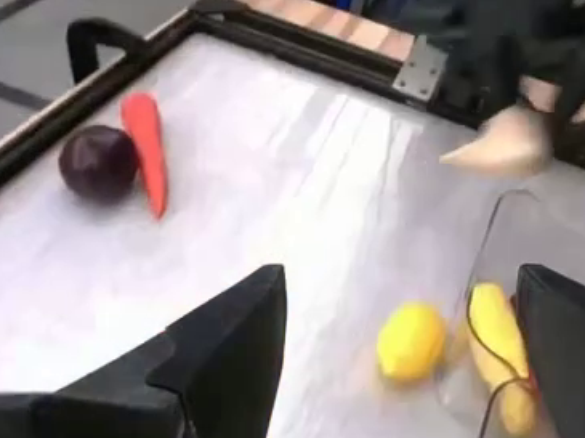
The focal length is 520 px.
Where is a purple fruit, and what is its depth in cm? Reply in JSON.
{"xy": [98, 161], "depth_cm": 44.9}
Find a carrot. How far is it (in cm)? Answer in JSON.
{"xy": [141, 116], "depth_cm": 52.1}
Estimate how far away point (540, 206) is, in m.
0.60
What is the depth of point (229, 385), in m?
0.07
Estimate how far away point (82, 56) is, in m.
0.62
